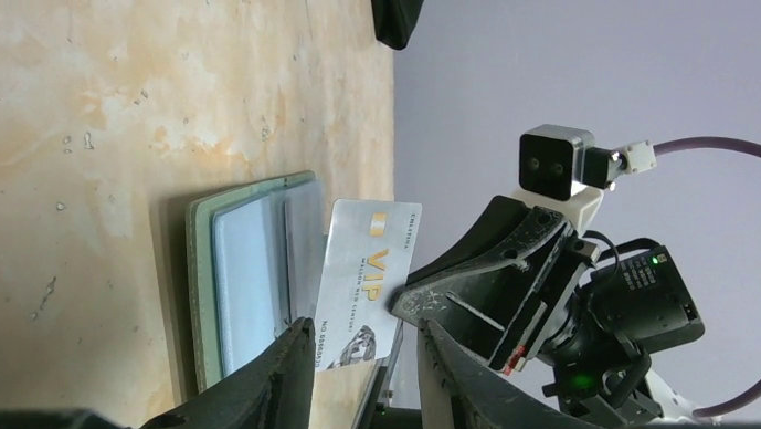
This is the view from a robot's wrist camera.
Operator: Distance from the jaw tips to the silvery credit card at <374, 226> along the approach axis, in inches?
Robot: 3.1
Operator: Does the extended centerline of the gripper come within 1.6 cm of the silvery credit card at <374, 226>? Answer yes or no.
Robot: No.
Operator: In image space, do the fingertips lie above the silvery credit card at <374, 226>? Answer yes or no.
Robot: No.
